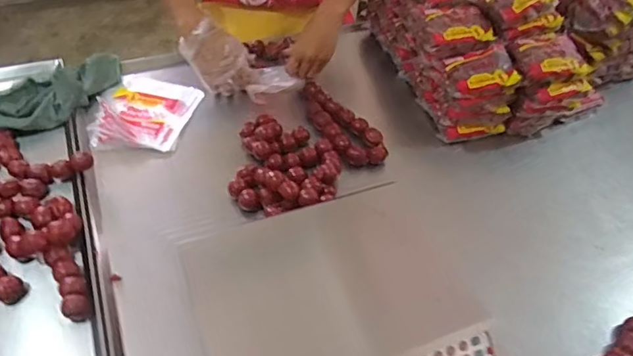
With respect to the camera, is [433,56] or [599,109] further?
[433,56]

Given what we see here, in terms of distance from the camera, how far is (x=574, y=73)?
95.2cm

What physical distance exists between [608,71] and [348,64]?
60.3 centimetres

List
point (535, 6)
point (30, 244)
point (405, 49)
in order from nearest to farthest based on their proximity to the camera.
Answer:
point (30, 244), point (535, 6), point (405, 49)

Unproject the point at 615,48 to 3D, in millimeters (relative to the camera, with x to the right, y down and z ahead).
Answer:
(646, -279, 1123)

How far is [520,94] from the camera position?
0.99 metres

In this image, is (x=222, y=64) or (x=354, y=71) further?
(x=354, y=71)

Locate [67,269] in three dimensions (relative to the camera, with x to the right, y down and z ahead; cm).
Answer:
(-36.2, 13.3, 75.6)

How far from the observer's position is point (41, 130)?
949 millimetres

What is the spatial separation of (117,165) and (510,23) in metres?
0.78

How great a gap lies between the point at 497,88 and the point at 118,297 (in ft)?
2.47

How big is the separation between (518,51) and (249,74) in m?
0.51

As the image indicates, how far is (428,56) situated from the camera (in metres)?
1.12

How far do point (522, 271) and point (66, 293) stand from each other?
84.9 cm

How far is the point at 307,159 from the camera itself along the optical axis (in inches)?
36.20

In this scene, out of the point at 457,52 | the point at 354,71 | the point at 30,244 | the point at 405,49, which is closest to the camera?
the point at 30,244

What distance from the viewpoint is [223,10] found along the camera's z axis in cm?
115.4

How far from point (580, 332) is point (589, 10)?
0.68 m

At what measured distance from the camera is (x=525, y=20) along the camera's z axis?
0.99 m

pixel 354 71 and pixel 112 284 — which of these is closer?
pixel 112 284

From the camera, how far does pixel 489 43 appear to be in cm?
97.6

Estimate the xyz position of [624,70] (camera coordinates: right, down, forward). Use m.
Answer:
(0.689, -0.241, 1.165)

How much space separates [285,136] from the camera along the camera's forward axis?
100.8cm
